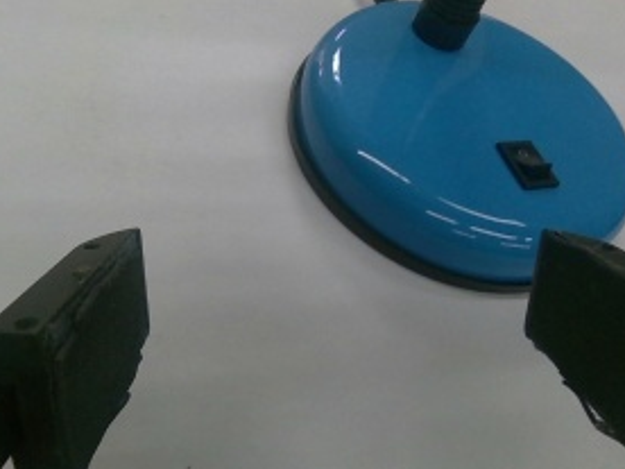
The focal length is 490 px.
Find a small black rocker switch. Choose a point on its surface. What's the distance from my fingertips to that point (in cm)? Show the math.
Where the fingertips would meet: pixel (331, 258), depth ≈ 11.2 cm
Small black rocker switch: pixel (531, 164), depth ≈ 17.1 cm
Ahead = object depth - fingertip depth = 17.1 - 11.2 = 5.9 cm
Right of the fingertips ≈ 7.5 cm
Down from the fingertips ≈ -3.2 cm
Straight-line distance = sqrt(ahead^2 + right^2 + down^2) = sqrt(5.9^2 + 7.5^2 + (-3.2)^2) = 10.1 cm
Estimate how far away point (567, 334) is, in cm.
9.0
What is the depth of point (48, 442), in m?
0.066
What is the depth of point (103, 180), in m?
0.165
